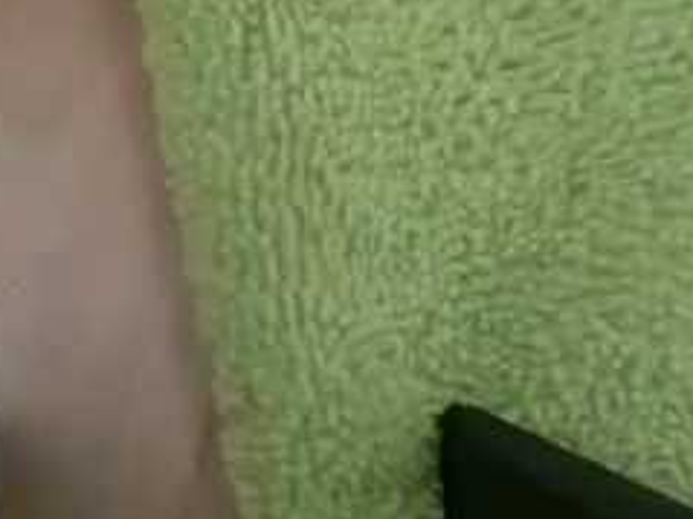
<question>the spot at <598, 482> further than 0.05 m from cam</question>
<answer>Yep.</answer>
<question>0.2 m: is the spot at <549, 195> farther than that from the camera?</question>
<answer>Nope.</answer>
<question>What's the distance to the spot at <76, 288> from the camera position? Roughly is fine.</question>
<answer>Maybe 0.12 m.</answer>
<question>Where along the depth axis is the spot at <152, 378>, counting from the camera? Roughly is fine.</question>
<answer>Depth: 0.12 m.</answer>
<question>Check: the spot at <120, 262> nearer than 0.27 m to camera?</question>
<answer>Yep.</answer>
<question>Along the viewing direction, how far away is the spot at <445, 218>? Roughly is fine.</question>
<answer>Close to 0.12 m.</answer>
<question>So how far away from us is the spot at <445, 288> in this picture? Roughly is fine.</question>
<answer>Looks like 0.12 m.</answer>
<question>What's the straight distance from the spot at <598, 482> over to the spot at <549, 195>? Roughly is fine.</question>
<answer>Around 0.04 m.</answer>
